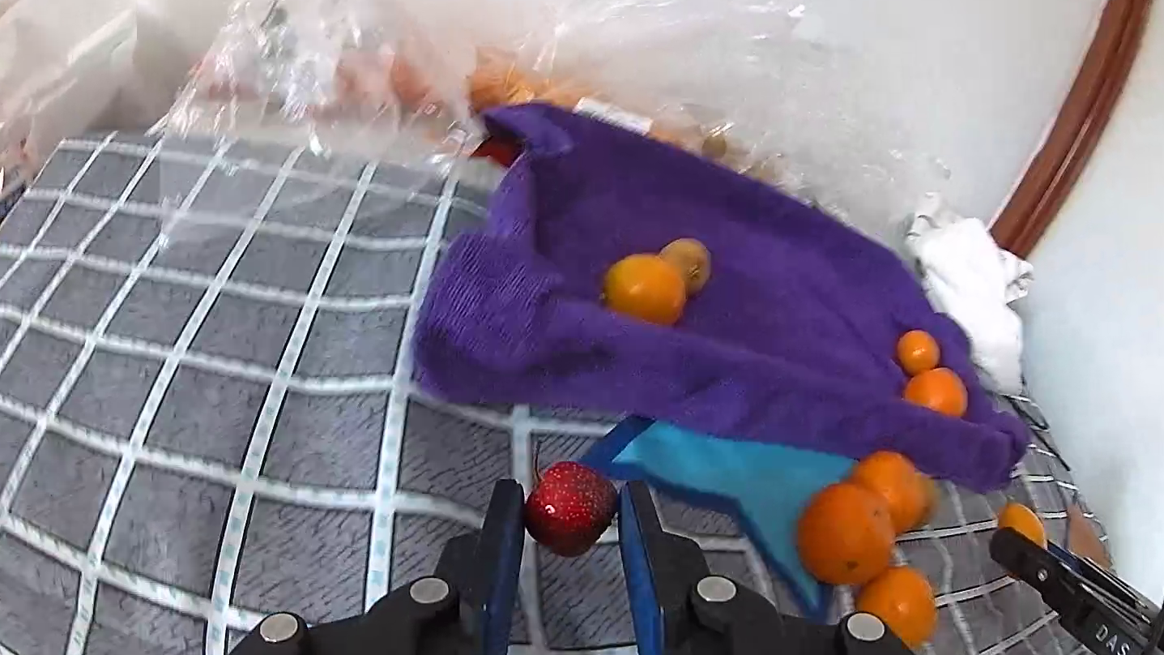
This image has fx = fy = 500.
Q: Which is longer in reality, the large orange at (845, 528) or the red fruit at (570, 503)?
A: large orange
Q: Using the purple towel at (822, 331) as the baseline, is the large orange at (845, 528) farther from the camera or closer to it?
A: closer
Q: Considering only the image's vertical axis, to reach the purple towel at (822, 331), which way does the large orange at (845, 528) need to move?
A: up
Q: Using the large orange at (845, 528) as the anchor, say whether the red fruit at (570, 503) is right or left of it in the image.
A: left
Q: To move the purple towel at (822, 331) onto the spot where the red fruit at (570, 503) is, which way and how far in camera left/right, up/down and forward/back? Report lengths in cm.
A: 15.3 left / 5.4 down / 16.4 back
